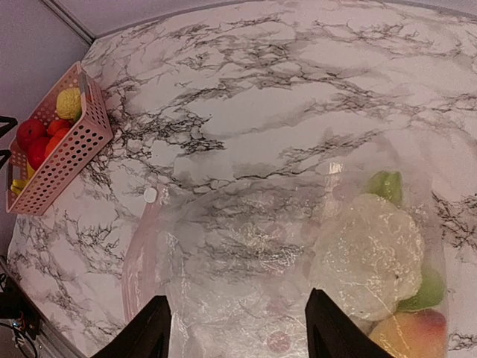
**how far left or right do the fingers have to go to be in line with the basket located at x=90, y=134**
left by 241 millimetres

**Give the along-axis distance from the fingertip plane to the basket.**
roughly 314 millimetres

